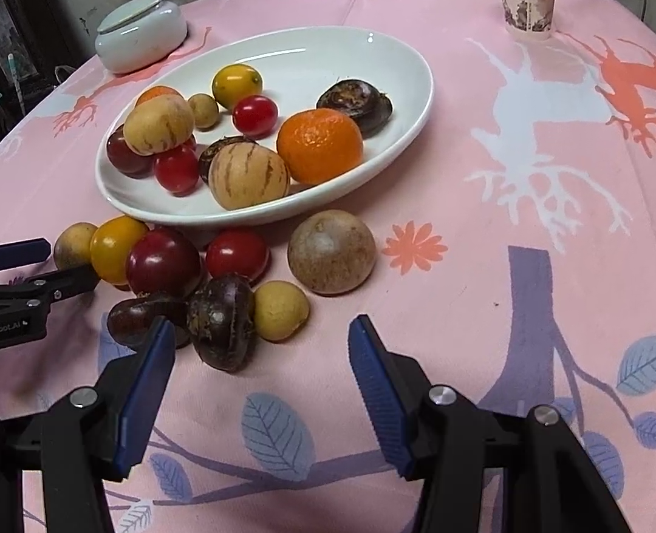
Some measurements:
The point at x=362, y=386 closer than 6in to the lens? Yes.
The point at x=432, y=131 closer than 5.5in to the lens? No.
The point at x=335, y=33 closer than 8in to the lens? No.
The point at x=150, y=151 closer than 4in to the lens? No.
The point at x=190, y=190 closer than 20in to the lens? Yes.
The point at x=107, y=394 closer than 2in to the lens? No.
